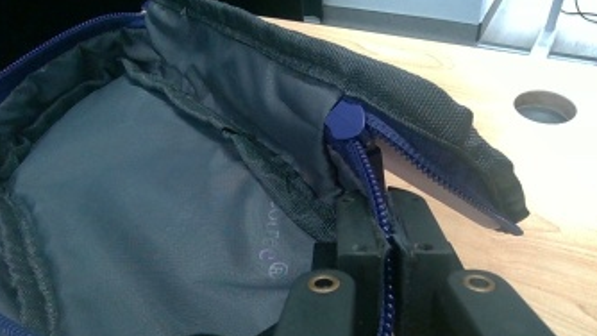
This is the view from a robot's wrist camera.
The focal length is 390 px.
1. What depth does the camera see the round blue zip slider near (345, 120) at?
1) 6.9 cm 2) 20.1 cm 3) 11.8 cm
3)
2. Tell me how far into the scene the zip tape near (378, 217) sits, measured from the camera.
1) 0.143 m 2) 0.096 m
2)
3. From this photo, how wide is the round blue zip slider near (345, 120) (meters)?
0.012 m
